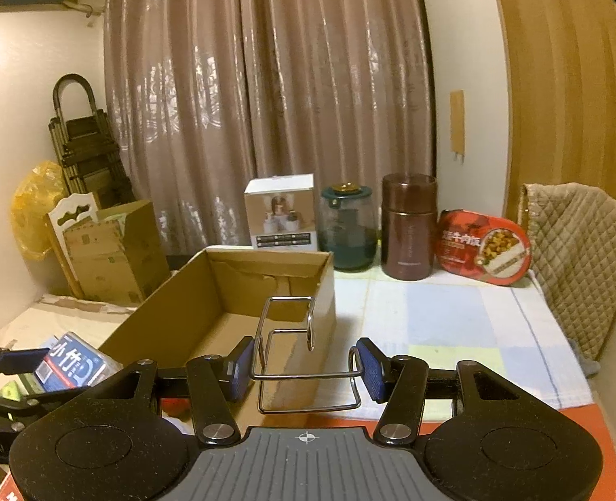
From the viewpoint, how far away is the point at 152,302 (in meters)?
0.356

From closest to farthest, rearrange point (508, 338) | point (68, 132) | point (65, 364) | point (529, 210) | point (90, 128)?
point (65, 364) → point (508, 338) → point (529, 210) → point (68, 132) → point (90, 128)

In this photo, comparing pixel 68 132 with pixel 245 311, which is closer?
pixel 245 311

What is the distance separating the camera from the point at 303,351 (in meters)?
0.290

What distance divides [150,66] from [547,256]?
6.551 ft

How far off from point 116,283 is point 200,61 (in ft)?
3.901

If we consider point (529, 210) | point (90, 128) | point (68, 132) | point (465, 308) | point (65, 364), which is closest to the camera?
point (65, 364)

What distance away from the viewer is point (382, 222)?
588 millimetres

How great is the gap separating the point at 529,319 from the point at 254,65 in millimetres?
1444

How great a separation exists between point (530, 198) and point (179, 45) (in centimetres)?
175.5

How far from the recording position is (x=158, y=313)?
1.202 ft

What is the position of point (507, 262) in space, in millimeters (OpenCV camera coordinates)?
(388, 17, 496)

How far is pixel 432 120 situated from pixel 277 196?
1050 millimetres

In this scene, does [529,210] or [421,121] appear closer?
[529,210]

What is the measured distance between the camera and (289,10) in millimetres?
1159

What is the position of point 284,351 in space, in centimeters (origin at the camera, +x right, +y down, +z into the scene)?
(-3.5, 14.9, 42.9)

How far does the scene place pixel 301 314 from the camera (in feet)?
1.573

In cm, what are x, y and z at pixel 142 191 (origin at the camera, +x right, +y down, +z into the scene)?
(-107.7, -40.2, 173.8)

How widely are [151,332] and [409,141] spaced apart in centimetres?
139.1

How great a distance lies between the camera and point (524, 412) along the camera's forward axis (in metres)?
0.052

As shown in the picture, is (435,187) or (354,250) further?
(354,250)

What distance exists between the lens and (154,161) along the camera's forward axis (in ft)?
5.265

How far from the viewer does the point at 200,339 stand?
0.457 meters
